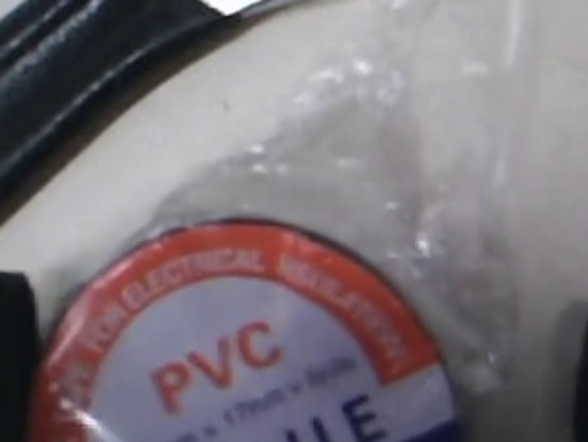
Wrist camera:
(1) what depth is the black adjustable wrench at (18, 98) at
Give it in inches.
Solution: 5.1
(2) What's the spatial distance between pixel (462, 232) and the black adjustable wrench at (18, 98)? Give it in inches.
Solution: 2.4
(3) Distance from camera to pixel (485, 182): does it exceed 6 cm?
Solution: yes
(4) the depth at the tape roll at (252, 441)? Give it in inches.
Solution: 4.4
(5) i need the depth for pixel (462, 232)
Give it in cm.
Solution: 12.9
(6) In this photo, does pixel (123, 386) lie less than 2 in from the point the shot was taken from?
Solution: no
